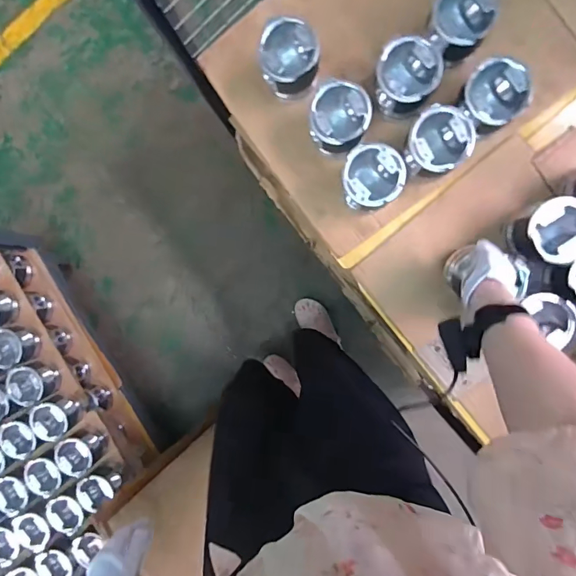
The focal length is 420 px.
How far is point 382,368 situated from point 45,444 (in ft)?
3.283

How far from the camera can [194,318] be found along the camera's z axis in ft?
4.593

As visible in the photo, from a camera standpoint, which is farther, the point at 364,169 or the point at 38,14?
the point at 38,14

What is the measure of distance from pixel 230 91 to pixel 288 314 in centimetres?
74.2

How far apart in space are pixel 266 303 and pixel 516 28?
0.927 metres

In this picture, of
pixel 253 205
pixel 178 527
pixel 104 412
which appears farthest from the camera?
pixel 253 205

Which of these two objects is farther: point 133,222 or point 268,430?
point 133,222

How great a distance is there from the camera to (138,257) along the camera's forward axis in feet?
4.597

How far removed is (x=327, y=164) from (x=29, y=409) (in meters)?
0.939

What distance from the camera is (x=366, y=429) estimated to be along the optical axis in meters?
0.631

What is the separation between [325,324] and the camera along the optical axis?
1345 millimetres

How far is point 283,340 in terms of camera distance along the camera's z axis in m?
1.388

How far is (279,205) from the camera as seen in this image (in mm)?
1163

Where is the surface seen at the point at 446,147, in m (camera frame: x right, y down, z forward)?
(0.267, -0.237, 0.733)

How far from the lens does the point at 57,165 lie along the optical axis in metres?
1.394

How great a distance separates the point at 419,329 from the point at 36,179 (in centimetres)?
132.9

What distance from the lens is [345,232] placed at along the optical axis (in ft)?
2.648

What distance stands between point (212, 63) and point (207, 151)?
506 millimetres

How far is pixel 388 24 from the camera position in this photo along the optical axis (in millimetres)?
788

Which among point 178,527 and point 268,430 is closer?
point 268,430

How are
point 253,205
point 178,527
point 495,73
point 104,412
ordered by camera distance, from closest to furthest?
point 495,73 → point 178,527 → point 104,412 → point 253,205

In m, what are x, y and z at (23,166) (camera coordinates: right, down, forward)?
(-0.897, -0.407, 1.392)

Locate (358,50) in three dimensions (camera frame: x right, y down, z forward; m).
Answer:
(0.126, -0.428, 0.786)
